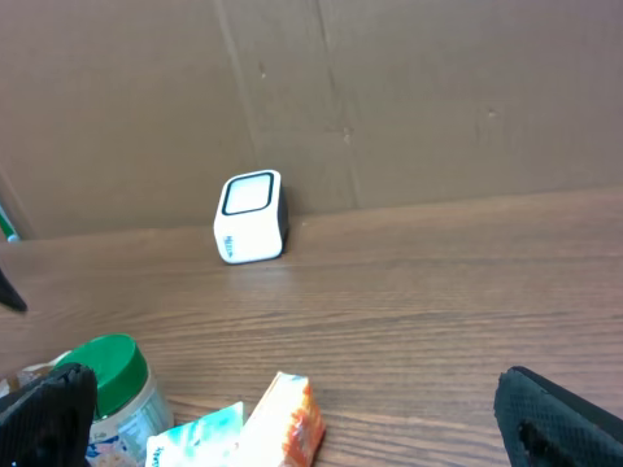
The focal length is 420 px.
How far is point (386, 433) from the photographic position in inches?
11.67

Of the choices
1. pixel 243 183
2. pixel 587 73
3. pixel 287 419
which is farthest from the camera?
pixel 243 183

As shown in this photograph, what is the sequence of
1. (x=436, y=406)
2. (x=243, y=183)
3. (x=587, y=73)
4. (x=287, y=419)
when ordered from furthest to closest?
(x=243, y=183), (x=587, y=73), (x=436, y=406), (x=287, y=419)

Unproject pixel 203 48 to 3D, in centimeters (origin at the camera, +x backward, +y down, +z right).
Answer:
(-61.6, -27.4, -16.1)

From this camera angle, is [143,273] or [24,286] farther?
[24,286]

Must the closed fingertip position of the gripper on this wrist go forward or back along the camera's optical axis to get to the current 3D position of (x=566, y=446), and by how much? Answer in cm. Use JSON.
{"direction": "back", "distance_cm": 2.2}

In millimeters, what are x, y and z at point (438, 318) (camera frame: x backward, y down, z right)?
(-395, 79, 117)

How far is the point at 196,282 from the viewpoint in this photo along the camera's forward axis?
56.3 centimetres

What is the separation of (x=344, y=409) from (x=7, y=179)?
3.058ft

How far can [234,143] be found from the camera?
67.8 centimetres

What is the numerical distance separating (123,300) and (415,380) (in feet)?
1.34

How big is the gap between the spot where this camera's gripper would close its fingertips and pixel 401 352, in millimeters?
289

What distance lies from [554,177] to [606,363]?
323 mm

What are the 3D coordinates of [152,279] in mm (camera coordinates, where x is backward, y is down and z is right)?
(-602, 67, -230)

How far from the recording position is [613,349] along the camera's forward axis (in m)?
0.32

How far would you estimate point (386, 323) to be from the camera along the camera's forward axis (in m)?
0.40

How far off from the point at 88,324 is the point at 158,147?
336 millimetres

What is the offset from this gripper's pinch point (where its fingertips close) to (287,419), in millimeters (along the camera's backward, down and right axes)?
(-167, 82, -12)

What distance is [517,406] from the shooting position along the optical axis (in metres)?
0.09

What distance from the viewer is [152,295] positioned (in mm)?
556

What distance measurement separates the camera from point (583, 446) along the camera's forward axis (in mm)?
69

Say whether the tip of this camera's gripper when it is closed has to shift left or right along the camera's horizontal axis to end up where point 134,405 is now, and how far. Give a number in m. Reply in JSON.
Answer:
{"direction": "left", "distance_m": 0.116}

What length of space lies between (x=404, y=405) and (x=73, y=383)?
10.85 inches

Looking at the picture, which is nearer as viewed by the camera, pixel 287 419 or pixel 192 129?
pixel 287 419

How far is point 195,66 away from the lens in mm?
634

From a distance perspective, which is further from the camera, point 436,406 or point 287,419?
point 436,406

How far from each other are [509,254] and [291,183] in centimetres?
34.8
